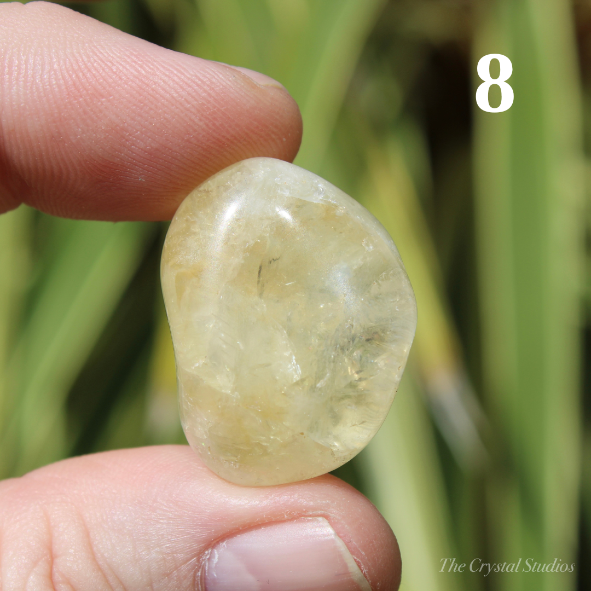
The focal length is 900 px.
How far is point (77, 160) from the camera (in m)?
0.095
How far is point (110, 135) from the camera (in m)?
0.093
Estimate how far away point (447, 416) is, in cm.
12.5
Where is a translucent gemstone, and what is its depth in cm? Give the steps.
Location: (282, 320)
Endpoints: (267, 157), (296, 479)
Size in the image = sqrt((296 - 267)^2 + (479 - 157)^2) = 323 px
Physical size: about 3.1 cm
Depth = focal length * physical size / size in the image = 900 * 3.1 / 323 = 8.6 cm
